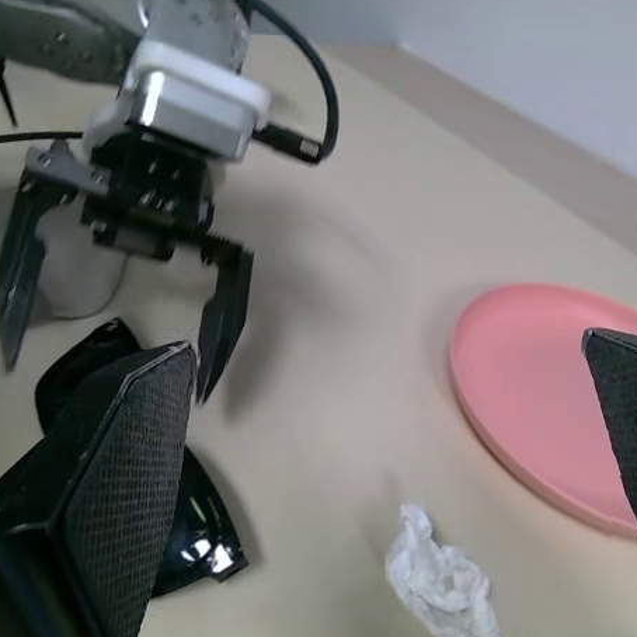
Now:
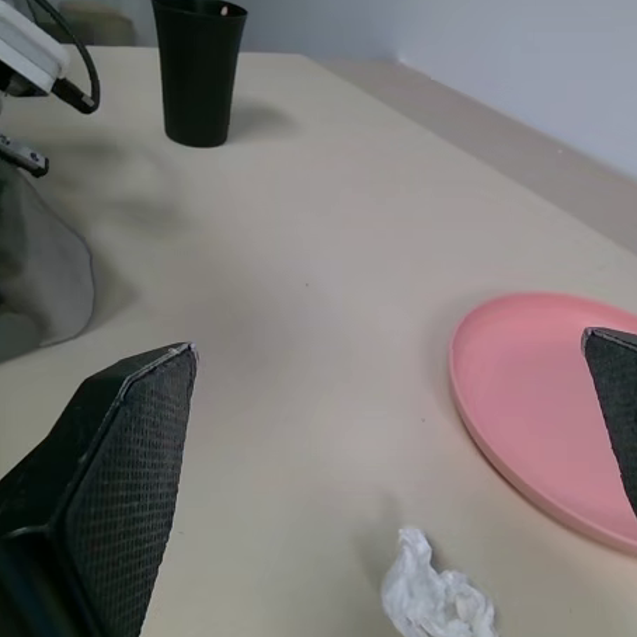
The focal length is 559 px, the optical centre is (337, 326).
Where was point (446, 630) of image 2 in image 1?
[445, 600]
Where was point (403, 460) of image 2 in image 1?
[405, 443]
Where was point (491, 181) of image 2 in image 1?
[492, 173]
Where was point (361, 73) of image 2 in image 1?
[364, 59]
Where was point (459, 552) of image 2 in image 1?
[456, 530]
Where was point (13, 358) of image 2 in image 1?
[29, 335]
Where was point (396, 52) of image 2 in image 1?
[400, 39]
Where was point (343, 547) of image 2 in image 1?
[348, 523]
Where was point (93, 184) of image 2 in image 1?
hidden
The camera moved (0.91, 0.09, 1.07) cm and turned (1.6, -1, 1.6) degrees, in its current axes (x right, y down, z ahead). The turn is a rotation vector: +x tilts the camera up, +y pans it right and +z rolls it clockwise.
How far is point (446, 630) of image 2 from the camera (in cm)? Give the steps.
In image 1: (445, 600)
Lens distortion: small
Corrected for the turn = (445, 600) rotated by (-1.6, 1, -1.6) degrees = (465, 617)
Disparity in x = 465 - 446 = 19 px
Pixels from centre = 465 - 337 = 128 px
Depth = (focal length * move right - pixels from centre * move ahead) / disparity = (559 * 0.91 - 128 * 1.07) / 19 = (508.69 - 136.96) / 19 = 371.73 / 19 = 19.6 cm
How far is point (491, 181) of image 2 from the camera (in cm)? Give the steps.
In image 1: (492, 173)
Lens distortion: small
Corrected for the turn = (492, 173) rotated by (-1.6, 1, -1.6) degrees = (497, 185)
Disparity in x = 497 - 491 = 6 px, too small to triangulate
Depth by eye ~ 59.8 cm
